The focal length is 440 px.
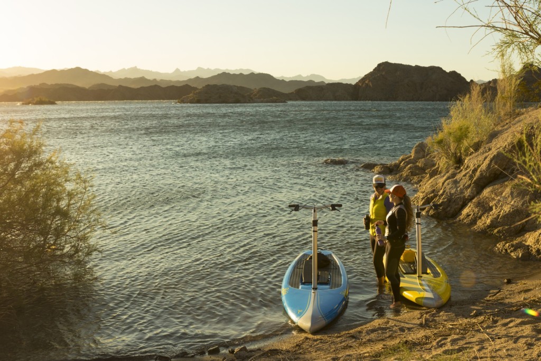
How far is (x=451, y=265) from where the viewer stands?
1110 cm

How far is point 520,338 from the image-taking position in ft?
20.6

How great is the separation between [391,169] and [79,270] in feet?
59.5

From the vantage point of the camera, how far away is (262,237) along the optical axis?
14.3m

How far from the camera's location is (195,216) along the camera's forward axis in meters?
17.0

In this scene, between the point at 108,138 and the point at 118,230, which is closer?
the point at 118,230

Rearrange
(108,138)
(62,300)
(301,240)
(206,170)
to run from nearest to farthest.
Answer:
(62,300)
(301,240)
(206,170)
(108,138)

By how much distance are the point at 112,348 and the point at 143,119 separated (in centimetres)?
7329

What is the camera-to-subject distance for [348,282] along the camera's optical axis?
1034 centimetres

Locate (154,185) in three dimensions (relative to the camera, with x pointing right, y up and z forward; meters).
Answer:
(-6.03, -0.25, 22.97)

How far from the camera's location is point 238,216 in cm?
1692

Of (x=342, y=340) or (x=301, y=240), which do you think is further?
(x=301, y=240)

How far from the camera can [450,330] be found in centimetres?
711

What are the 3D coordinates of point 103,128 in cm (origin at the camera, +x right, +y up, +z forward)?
(-2246, 698, 5956)

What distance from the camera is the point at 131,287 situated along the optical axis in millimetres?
10703

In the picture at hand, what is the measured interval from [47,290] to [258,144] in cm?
3183

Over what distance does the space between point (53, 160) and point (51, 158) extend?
0.11 meters

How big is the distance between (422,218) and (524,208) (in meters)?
3.64

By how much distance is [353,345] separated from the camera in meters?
7.06

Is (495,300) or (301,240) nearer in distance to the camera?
(495,300)

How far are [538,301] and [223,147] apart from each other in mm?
33216

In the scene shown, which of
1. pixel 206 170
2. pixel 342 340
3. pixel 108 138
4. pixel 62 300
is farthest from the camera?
pixel 108 138

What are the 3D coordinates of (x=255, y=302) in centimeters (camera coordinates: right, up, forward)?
(-32, -267, 970)
